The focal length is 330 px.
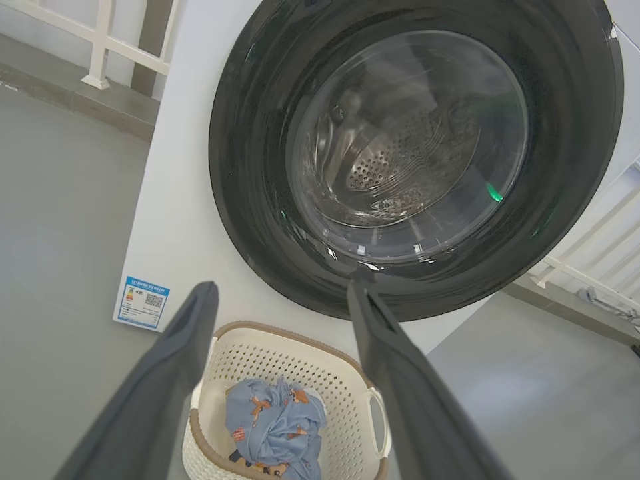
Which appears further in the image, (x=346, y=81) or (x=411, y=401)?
(x=346, y=81)

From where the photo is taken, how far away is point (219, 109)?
0.34 metres

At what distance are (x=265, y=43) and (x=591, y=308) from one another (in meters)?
2.32

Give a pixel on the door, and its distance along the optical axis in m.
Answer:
(253, 201), 0.399 m

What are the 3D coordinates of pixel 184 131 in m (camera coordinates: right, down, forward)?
(-0.155, -0.124, 0.364)

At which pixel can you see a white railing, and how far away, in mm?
(620,212), 1564 mm

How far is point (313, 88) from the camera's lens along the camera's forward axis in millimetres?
361

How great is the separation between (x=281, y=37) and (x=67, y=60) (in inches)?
48.13

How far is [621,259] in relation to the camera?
1.77 m

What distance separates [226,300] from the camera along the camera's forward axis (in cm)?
52.7

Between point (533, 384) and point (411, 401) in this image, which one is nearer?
point (411, 401)

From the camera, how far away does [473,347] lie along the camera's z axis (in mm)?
1119

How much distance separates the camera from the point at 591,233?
5.391ft

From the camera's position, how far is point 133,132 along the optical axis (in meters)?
0.97

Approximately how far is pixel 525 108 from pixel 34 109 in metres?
1.25

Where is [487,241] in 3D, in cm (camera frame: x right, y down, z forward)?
(23.6, 0.2, 48.4)

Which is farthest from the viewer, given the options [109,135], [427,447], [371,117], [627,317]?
[627,317]

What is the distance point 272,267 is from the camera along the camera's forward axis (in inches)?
17.94

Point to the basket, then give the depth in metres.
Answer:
[293,361], 0.583 metres

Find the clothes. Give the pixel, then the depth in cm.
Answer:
(273, 427), 45.2 cm

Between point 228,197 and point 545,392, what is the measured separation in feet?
4.08
